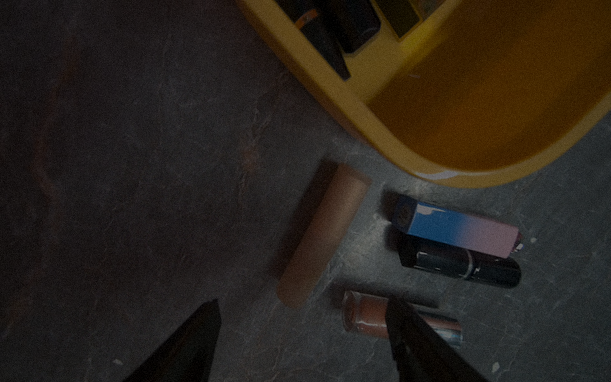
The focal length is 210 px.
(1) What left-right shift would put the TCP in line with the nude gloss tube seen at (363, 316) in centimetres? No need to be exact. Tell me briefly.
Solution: Estimate: 4 cm to the right.
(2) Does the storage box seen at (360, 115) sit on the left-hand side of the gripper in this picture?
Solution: No
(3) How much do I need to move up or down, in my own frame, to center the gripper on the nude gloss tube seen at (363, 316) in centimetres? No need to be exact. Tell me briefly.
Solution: Should be 4 cm down.
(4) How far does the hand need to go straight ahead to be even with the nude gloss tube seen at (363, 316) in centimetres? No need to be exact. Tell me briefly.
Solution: Roughly 2 cm.
